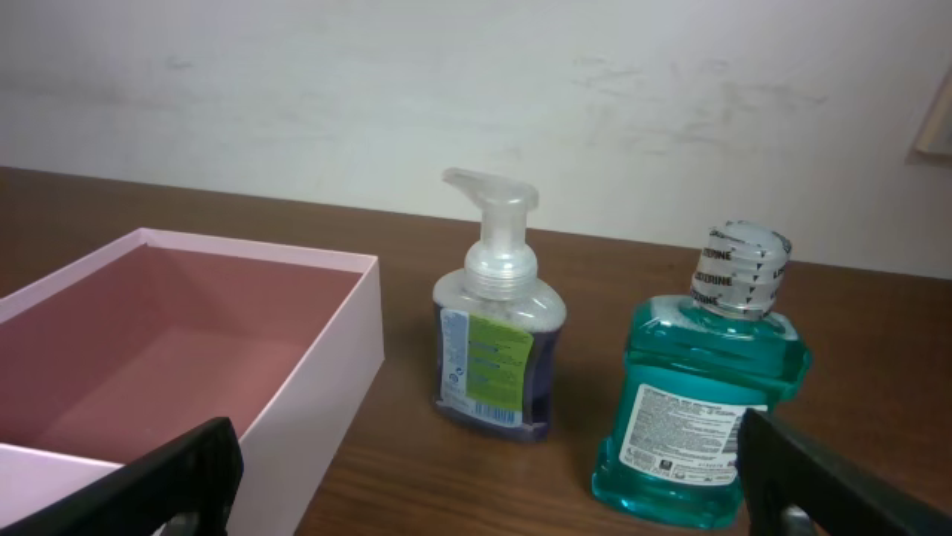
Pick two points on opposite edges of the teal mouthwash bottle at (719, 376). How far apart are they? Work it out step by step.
Real span ≈ 7.4 cm
Endpoints: (625, 352), (795, 396)
Apparent span = √((795 - 625)² + (396 - 352)²) = 176 px
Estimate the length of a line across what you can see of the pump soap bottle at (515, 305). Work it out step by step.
Real span ≈ 7.7 cm
Endpoints: (434, 298), (565, 310)
Apparent span = √((565 - 434)² + (310 - 298)²) = 132 px
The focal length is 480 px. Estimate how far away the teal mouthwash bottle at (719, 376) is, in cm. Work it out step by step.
Distance from the camera = focal length × real span / apparent span = 480 × 7.4 / 176 = 20.2 cm
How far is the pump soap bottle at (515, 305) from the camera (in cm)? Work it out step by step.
Distance from the camera = focal length × real span / apparent span = 480 × 7.7 / 132 = 28.0 cm
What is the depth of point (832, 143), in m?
0.52
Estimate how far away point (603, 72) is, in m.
0.53
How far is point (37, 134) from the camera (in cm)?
73.3
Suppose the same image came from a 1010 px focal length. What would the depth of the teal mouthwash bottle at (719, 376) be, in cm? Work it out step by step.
Distance from the camera = focal length × real span / apparent span = 1010 × 7.4 / 176 = 42.5 cm
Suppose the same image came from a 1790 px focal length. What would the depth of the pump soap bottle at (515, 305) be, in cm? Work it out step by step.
Distance from the camera = focal length × real span / apparent span = 1790 × 7.7 / 132 = 104.4 cm
